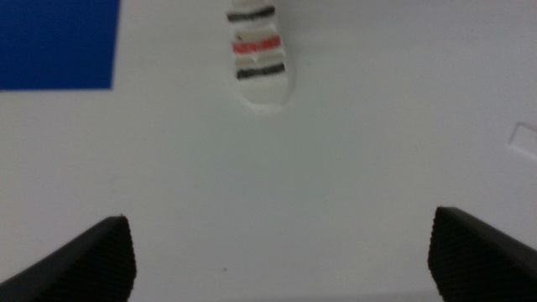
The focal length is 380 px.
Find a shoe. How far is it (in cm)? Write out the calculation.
Location: (261, 59)
Edges: (233, 56), (285, 49)
Span in pixels = √((285 − 233)² + (56 − 49)²) = 52 px
True span ≈ 4.3 cm
Depth = focal length × true span ÷ span in pixels = 380 × 4.3 ÷ 52 = 31.4 cm
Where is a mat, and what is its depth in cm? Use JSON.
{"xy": [54, 42], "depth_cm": 35.9}
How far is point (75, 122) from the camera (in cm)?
34.6
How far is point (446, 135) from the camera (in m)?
0.328
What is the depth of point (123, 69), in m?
0.350
